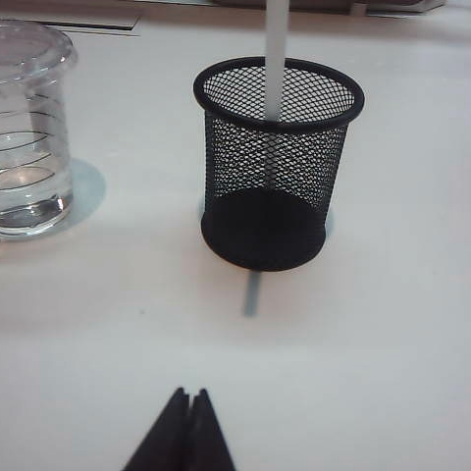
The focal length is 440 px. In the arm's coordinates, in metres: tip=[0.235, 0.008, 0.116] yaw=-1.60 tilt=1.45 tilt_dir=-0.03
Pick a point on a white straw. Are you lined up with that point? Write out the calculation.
White straw: at (276, 61)
Where the gripper would land, going straight down: below the picture
Gap right in the picture ≈ 0.022 m
Gap up in the picture ≈ 0.160 m
Picture right, in the arm's axes = (cos(yaw), sin(yaw)) = (cos(-1.60), sin(-1.60)) = (-0.029, -1.000)
Picture up, in the arm's axes = (-sin(yaw), cos(yaw)) = (1.000, -0.029)
Move = gap right × picture right + gap up × picture up = 0.022 × (-0.029, -1.000) + 0.160 × (1.000, -0.029) = (0.159, -0.027) m
New position = tip + move = (0.235, 0.008) + (0.159, -0.027) = (0.394, -0.019) m
Distance to move = √(0.159² + (-0.027)²) = 0.161 m
Lined up (within 0.02 m)? 0.161 ≥ 0.02, so no
